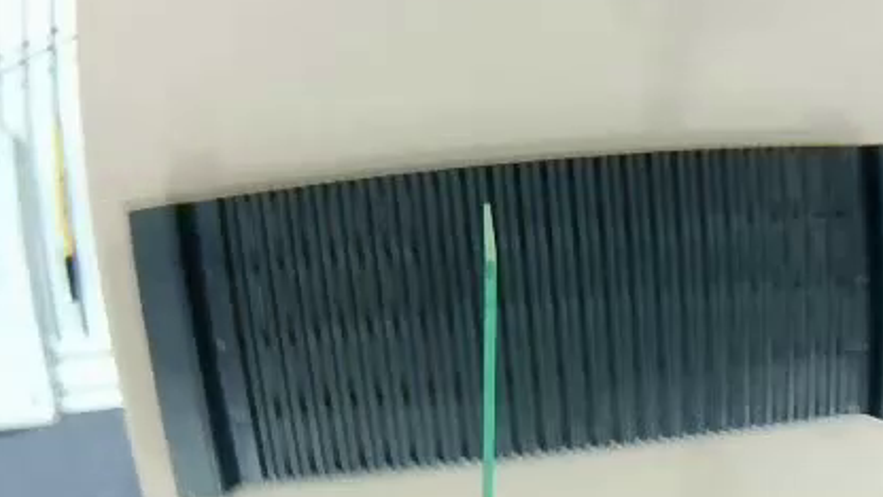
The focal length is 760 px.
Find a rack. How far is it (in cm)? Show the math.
Location: (703, 317)
Edge pixels: (519, 163), (553, 454)
Size in pixels = sqrt((553 - 519)^2 + (454 - 163)^2) = 293 px
True size: about 17.9 cm
Distance = focal length * true size / size in pixels = 760 * 17.9 / 293 = 46.4 cm
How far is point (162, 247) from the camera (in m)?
0.407
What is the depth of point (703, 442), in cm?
48.9
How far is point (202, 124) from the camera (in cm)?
43.6
